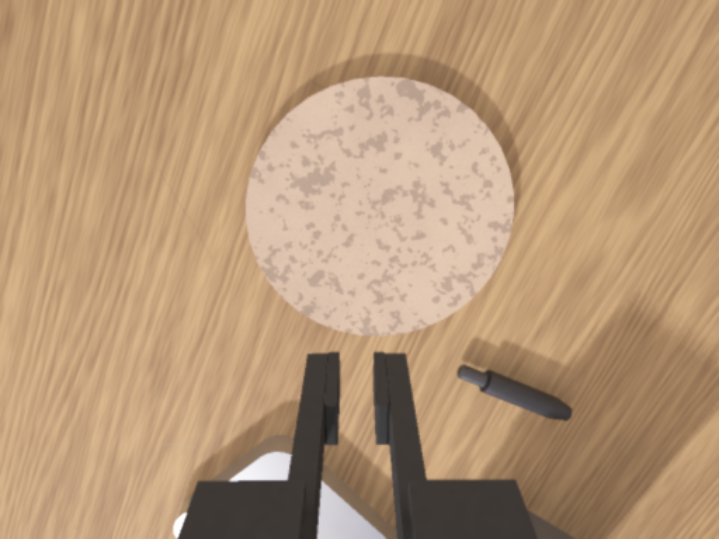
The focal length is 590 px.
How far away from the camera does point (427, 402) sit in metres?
0.227

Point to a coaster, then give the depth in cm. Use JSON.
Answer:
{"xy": [379, 205], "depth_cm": 19.4}

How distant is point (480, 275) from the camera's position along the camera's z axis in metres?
0.204

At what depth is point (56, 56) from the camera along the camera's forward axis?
17.8cm

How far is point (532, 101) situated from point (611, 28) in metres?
0.030

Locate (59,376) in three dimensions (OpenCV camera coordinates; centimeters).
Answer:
(-11.1, 4.0, 21.9)

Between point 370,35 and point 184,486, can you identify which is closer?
point 370,35

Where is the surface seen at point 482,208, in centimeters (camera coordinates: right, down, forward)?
(4.1, -2.0, 19.5)

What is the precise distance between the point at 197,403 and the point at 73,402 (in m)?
0.046

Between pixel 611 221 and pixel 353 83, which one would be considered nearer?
pixel 353 83

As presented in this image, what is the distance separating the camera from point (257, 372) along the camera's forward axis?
0.723 ft

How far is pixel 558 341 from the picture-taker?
0.719 ft

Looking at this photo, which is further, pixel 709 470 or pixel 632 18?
pixel 709 470

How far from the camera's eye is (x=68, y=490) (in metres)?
0.238

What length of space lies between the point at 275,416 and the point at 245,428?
0.53 inches

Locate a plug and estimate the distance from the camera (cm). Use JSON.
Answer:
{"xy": [516, 393], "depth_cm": 21.7}

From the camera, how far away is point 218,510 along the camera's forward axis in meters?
0.073

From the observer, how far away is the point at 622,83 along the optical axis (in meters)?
0.185

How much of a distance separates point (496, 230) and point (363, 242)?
4.5 centimetres
